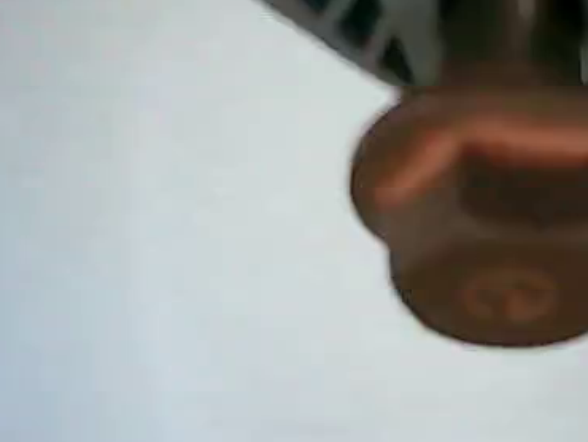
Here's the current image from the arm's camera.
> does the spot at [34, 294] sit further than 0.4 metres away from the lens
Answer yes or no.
No.
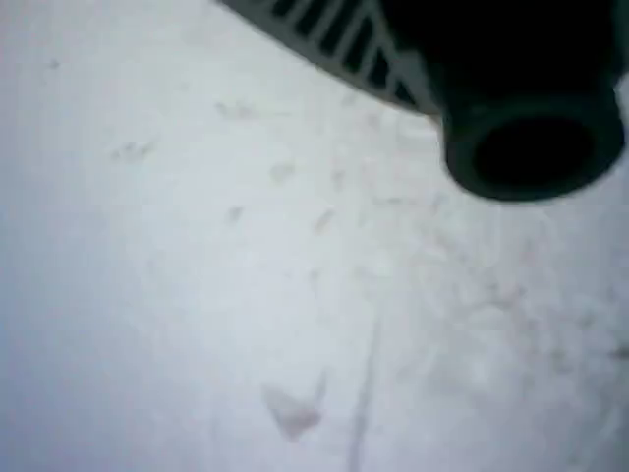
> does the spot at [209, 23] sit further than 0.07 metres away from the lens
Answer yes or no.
Yes.
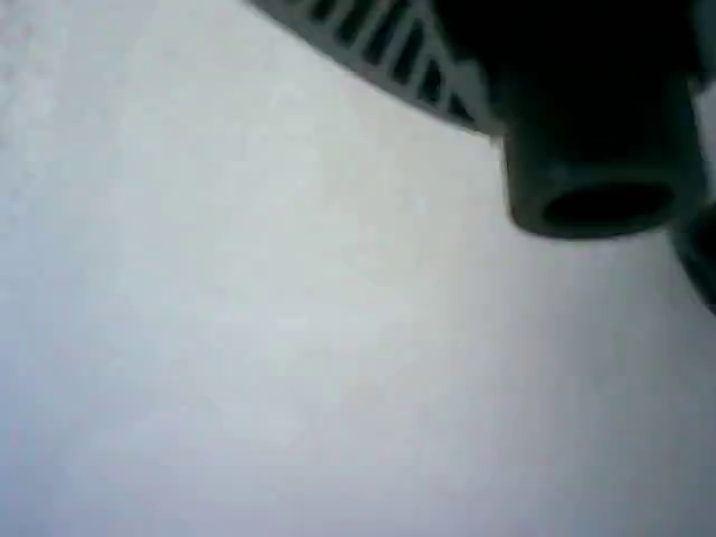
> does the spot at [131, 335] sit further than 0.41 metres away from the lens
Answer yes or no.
No.
